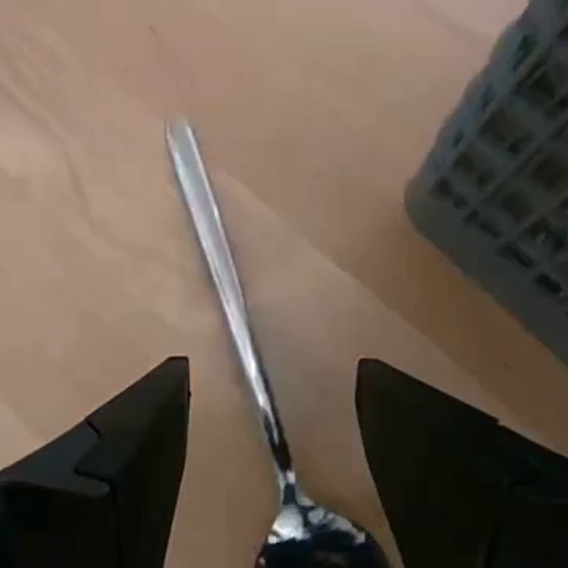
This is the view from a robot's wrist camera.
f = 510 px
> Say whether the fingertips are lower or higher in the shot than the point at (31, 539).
higher
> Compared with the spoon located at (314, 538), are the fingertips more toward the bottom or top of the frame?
top
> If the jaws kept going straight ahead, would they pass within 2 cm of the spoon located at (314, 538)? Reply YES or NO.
NO
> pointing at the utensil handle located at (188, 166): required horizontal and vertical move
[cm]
left by 2.3, up by 3.4
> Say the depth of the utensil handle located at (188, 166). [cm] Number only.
16.2
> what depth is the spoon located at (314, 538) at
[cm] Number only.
13.0
